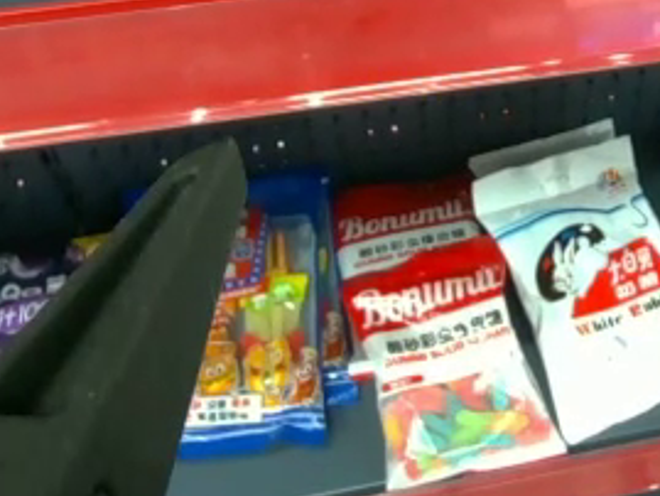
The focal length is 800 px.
The actual distance between point (101, 160) and point (435, 35) is close to 52.8cm.
Looking through the camera, point (13, 455) is about 8.1cm away.
Looking through the camera, point (442, 492) is about 56.3cm away.
The estimated depth of point (435, 35) from the camera is 23.5cm.
For point (325, 430) versus point (101, 160), the deeper object is point (101, 160).
